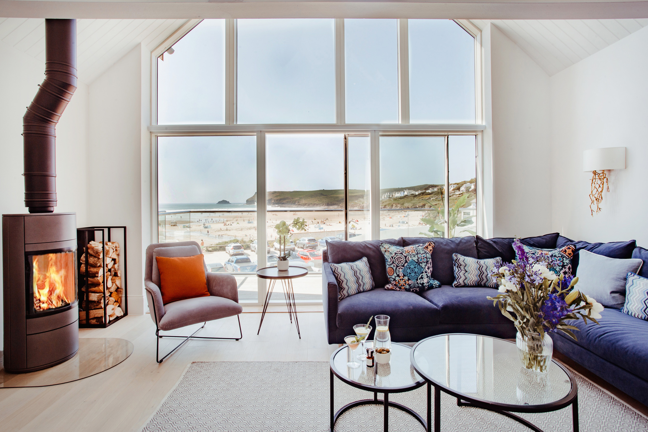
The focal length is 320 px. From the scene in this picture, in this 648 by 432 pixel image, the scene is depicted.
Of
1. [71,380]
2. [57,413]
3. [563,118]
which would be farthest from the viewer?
[563,118]

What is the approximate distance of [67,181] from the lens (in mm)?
3410

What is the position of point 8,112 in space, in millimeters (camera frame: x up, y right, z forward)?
(914, -2774, 2785)

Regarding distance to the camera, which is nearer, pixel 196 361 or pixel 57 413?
pixel 57 413

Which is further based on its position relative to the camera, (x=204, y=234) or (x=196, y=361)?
(x=204, y=234)

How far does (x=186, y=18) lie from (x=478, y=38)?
11.7ft

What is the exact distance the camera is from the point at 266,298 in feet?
11.1

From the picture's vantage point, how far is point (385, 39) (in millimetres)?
3996

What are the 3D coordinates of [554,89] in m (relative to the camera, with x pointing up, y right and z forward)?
(1.53, 2.77, 3.81)

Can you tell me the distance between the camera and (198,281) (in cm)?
305

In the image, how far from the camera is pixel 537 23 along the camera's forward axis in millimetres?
3381

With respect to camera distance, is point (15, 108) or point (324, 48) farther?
point (324, 48)

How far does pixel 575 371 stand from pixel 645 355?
0.73m

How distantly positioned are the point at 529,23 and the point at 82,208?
17.8 ft

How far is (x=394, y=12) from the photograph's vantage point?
7.31ft

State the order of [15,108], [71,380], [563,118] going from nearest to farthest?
[71,380], [15,108], [563,118]

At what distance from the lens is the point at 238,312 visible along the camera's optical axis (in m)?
2.85

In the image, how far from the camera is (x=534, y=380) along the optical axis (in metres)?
1.53

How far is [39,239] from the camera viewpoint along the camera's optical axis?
246 cm

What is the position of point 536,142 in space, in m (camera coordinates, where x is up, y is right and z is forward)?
(0.90, 2.60, 3.87)

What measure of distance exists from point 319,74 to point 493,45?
2.15 meters

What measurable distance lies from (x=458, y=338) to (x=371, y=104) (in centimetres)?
294

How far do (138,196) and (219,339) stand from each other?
6.46 ft
